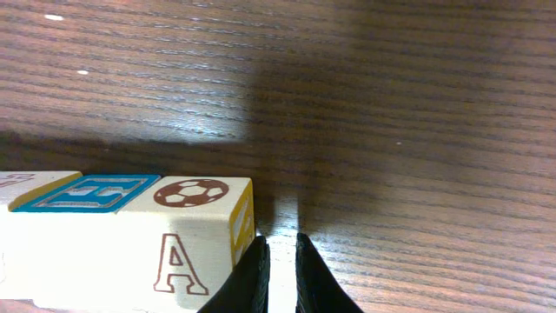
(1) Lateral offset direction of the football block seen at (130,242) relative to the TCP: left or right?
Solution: left
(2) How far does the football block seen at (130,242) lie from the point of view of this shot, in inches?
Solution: 2.9 in
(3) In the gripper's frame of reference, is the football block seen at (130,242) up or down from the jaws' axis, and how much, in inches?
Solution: up: 0.8 in
